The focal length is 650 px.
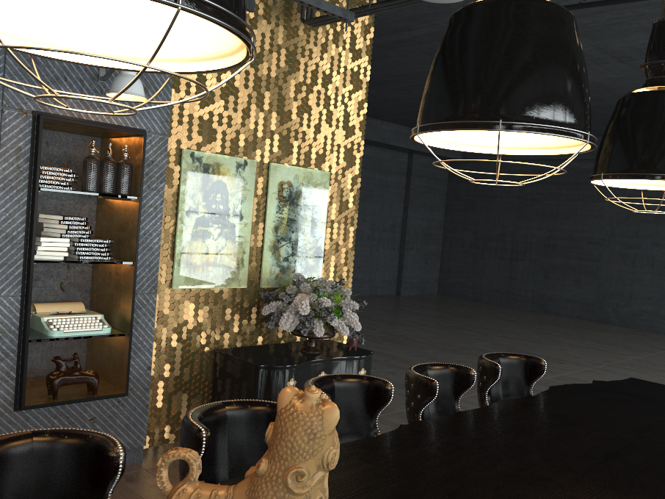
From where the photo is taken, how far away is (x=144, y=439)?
15.3ft

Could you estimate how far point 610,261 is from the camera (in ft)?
49.9

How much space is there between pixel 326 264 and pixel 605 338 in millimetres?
8808

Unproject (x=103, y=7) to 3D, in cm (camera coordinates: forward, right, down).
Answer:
(148, -52, -55)

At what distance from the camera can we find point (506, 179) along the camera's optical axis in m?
17.2

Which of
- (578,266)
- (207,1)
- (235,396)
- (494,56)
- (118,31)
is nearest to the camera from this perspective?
(207,1)

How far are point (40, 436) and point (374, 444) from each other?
134 centimetres

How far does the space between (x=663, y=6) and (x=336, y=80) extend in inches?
128

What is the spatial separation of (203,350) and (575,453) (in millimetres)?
3179

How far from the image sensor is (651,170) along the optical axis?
3.03 meters

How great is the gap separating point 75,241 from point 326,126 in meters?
2.61

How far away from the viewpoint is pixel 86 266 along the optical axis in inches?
191

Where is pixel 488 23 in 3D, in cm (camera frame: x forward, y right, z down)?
(205, 49, -71)

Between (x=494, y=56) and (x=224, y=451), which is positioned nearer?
(x=494, y=56)

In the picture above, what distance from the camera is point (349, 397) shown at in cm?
322

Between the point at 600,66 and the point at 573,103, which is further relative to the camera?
the point at 600,66

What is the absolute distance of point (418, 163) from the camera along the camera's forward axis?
17.5m

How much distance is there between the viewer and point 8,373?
396 centimetres

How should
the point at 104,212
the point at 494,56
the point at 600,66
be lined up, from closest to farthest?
the point at 494,56
the point at 104,212
the point at 600,66

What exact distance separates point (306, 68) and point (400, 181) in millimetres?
11735

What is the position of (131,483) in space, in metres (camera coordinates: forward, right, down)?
(4.34, -1.34, 1.56)

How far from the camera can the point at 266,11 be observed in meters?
5.40

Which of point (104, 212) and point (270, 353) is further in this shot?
point (270, 353)
